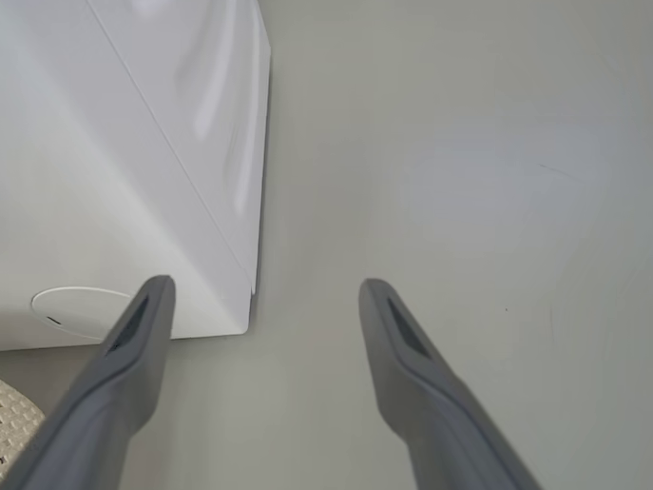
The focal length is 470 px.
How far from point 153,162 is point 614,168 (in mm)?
392

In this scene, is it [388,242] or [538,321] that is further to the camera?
[388,242]

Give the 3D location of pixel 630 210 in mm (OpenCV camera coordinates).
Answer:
(245, -29, 413)

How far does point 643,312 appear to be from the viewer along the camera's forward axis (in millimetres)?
370

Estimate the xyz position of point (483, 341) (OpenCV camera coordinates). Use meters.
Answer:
(0.117, 0.071, 0.378)

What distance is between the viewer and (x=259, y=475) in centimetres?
35.1

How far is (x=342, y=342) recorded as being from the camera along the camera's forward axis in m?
0.40

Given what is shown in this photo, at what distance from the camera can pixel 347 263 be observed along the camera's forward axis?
43.4 centimetres

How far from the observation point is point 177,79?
28.9cm

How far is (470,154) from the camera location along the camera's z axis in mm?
474

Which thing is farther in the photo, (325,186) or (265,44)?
(265,44)

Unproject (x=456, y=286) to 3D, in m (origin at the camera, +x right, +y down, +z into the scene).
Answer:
(0.105, 0.033, 0.404)

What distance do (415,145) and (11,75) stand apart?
39.6 cm

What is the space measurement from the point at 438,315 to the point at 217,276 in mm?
180

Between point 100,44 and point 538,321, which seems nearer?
point 100,44

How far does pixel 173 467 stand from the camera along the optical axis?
0.36 metres

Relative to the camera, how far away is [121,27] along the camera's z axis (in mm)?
222

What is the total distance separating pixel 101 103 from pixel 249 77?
29.7 centimetres

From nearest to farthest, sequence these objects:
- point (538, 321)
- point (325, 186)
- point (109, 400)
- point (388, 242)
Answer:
point (109, 400) < point (538, 321) < point (388, 242) < point (325, 186)

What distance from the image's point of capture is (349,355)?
0.39 metres

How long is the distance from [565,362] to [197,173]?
11.40 inches

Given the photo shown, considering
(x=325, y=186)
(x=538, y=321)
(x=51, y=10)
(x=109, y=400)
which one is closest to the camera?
(x=109, y=400)

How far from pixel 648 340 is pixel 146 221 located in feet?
1.14
